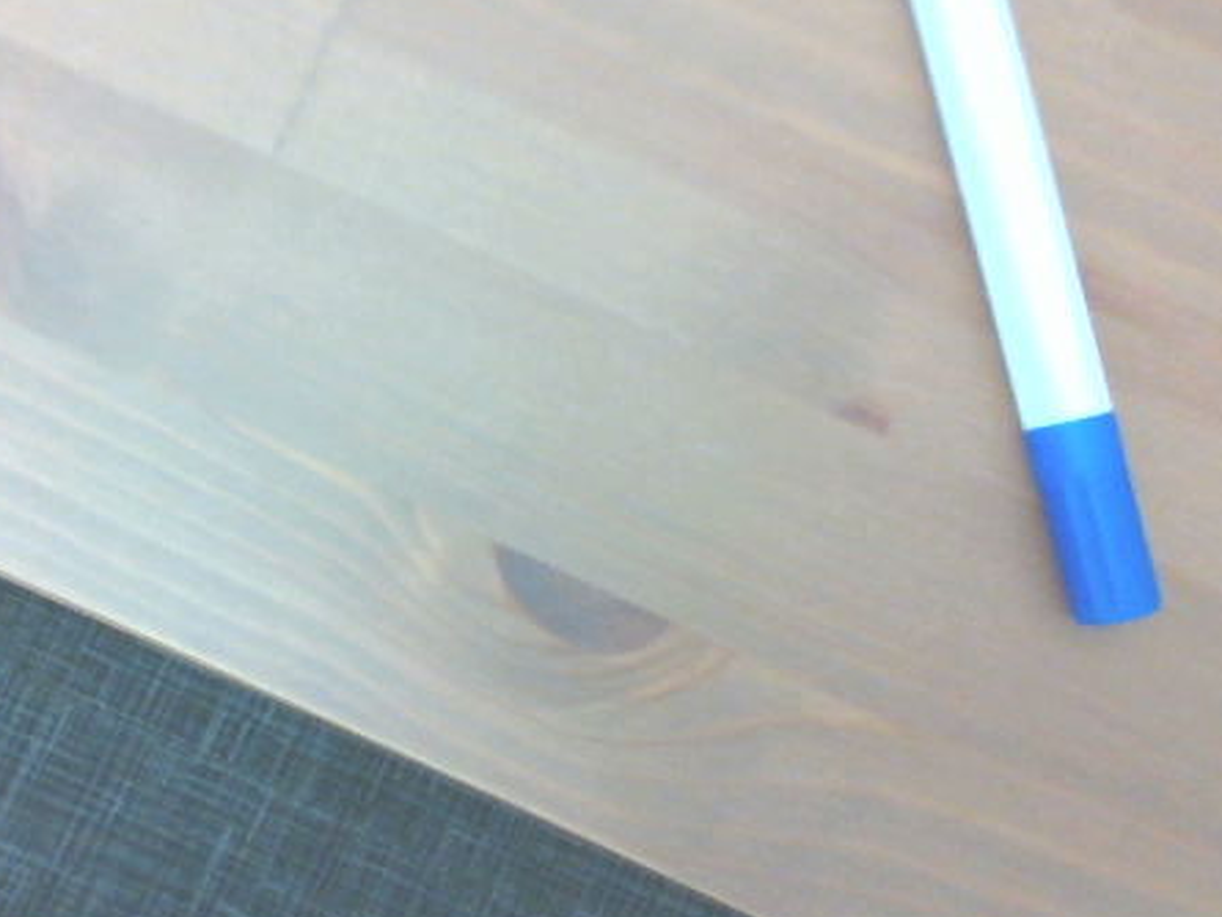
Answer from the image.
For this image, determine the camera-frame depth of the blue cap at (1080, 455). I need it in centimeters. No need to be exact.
28cm

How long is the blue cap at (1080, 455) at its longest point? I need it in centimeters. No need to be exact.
3cm

